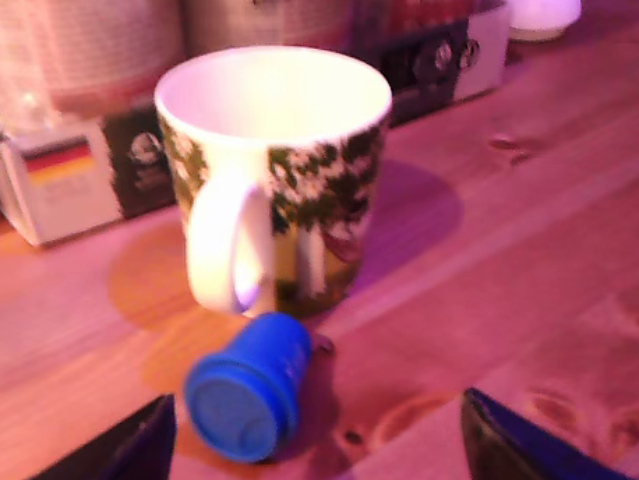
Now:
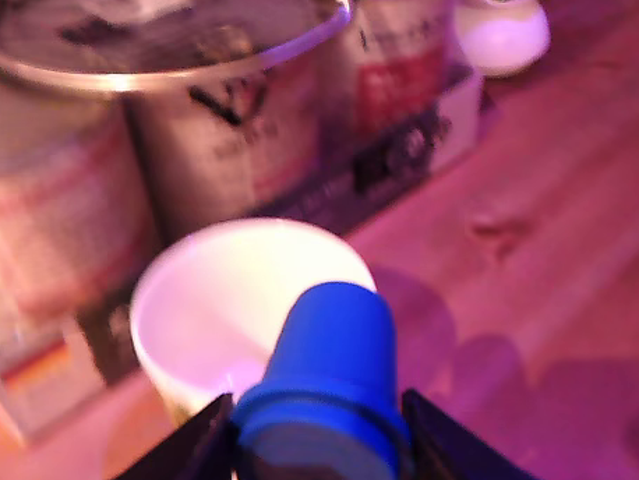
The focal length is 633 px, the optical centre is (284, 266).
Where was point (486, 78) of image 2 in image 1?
[515, 40]
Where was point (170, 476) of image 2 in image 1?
on the gripper
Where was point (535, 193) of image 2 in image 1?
[554, 122]
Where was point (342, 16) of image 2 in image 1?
out of view
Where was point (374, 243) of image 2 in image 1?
[393, 143]
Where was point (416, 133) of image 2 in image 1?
[445, 46]
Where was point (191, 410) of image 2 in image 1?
[202, 154]
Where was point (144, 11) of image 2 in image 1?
out of view
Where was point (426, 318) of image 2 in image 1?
[435, 200]
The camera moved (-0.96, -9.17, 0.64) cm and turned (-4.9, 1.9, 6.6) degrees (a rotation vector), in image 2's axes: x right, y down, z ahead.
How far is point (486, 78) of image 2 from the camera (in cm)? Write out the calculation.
Same point in image 1: (515, 40)
Lens distortion: small
Without the rotation = (515, 40) rotated by (4.9, -1.9, -6.6) degrees = (468, -45)
Disparity in y = -45 - 78 = -123 px
Pixels from centre = -45 - 266 = -311 px
Depth = (focal length × move down - pixels from centre × move ahead) / disparity = (633 × (-9.17) - (-311) × 0.64) / (-123) = (-5804.61 - (-199.04)) / (-123) = -5605.57 / (-123) = 45.6 cm
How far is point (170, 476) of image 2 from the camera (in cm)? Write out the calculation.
Same point in image 1: it moves with the camera, so can't triangulate
Depth by eye ≈ 9.7 cm
